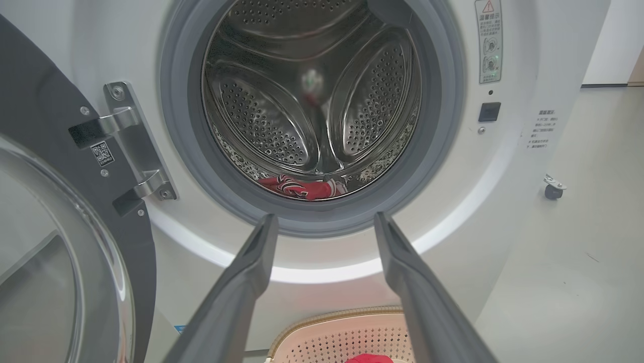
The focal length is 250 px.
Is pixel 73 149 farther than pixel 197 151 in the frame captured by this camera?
No

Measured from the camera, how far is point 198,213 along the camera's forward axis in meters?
0.320

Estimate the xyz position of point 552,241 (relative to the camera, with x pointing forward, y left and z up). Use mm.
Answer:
(828, -798, -172)

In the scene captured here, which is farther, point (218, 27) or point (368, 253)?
point (368, 253)

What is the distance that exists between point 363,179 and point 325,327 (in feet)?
0.892

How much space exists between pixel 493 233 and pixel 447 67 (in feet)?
0.790

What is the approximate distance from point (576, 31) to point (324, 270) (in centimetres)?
39.0

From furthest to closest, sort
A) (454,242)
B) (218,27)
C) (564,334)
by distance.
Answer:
(564,334) → (454,242) → (218,27)

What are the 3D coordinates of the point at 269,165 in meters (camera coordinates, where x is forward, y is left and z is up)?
(0.344, 0.075, 0.038)

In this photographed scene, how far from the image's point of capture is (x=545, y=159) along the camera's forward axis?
0.907ft

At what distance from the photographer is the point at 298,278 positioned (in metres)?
0.380

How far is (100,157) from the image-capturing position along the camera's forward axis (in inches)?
8.27

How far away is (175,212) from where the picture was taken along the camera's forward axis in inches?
12.38

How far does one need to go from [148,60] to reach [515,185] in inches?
16.76

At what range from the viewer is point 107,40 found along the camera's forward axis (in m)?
0.212

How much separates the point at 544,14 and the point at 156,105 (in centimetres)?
38.2

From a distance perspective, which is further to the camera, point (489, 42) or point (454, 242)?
point (454, 242)

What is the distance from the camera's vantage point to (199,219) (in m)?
0.323

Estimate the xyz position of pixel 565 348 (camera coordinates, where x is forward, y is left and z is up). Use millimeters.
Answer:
(523, -550, -355)

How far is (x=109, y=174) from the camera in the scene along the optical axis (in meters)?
0.217

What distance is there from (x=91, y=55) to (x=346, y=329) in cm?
49.8

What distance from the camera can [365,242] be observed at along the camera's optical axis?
36.2 centimetres

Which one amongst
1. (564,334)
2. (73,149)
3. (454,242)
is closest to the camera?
(73,149)
